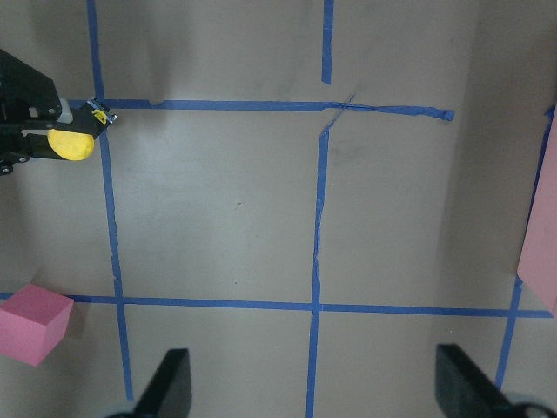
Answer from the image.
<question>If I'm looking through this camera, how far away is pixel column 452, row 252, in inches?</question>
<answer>Roughly 18.2 inches from the viewpoint.</answer>
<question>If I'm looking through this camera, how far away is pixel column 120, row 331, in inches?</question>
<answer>Roughly 20.0 inches from the viewpoint.</answer>
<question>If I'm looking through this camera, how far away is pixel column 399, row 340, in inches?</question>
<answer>Roughly 19.5 inches from the viewpoint.</answer>
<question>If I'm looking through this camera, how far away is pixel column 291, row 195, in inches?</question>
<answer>Roughly 17.9 inches from the viewpoint.</answer>
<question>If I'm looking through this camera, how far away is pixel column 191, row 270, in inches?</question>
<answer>Roughly 19.0 inches from the viewpoint.</answer>
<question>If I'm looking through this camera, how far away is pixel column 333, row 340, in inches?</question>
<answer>Roughly 19.6 inches from the viewpoint.</answer>
